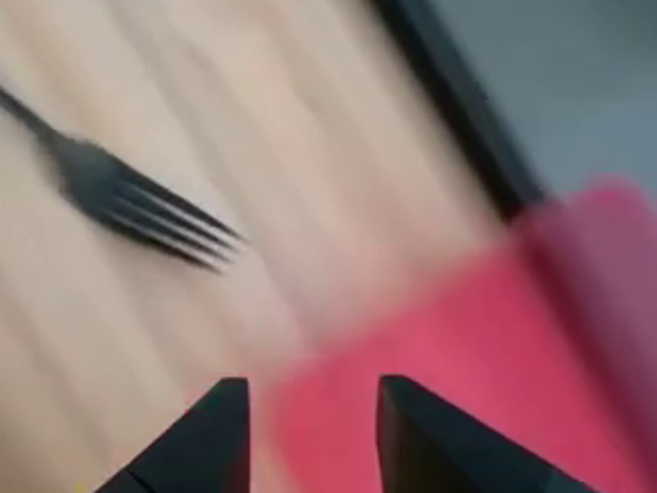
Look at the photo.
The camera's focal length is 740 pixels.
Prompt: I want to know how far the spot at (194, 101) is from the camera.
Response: Maybe 29.2 cm.

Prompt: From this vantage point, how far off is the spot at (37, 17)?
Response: Roughly 26.4 cm from the viewpoint.

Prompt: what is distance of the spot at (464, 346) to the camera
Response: 33.4 cm, roughly.

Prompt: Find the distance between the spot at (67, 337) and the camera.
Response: I'd say 23.4 cm.

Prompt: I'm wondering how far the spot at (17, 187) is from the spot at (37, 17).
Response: Roughly 6.9 cm in a straight line.

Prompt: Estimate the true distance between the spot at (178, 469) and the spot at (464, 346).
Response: About 27.4 cm.

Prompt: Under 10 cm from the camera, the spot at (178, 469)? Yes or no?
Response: Yes.

